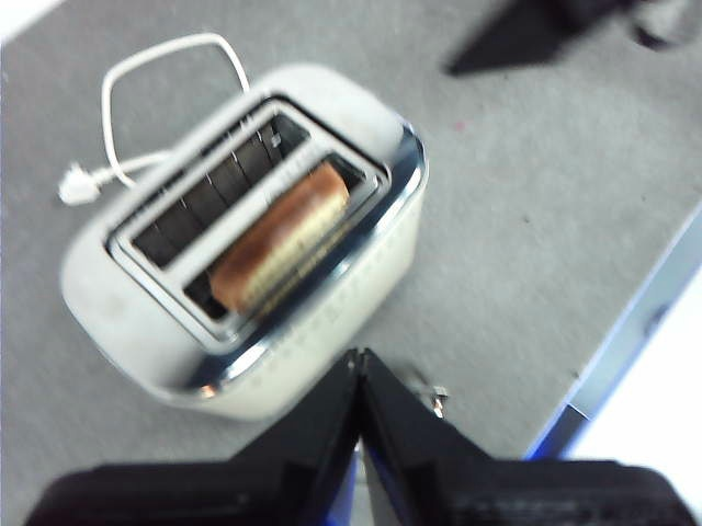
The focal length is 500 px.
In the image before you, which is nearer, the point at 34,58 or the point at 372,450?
the point at 372,450

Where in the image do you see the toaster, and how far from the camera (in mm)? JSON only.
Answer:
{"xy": [100, 297], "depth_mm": 308}

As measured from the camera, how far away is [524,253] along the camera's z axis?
51.1cm

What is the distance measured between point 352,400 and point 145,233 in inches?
10.85

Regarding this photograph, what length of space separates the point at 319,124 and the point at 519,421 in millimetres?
313

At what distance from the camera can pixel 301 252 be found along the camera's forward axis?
0.315m

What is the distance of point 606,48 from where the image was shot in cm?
60.4

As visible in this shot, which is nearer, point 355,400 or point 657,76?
point 355,400

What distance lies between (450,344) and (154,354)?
0.280 meters

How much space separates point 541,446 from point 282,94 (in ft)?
1.215

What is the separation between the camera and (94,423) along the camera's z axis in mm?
468

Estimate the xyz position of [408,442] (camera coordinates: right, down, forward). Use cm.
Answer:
(0.8, 3.0, 8.3)

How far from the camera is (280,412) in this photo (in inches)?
18.18

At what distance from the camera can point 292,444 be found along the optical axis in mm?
83

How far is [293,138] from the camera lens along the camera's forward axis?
37.1cm

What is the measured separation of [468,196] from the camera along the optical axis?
1.765ft

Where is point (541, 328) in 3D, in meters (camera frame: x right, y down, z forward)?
(0.175, 0.062, 0.482)

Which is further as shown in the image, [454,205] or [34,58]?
[34,58]
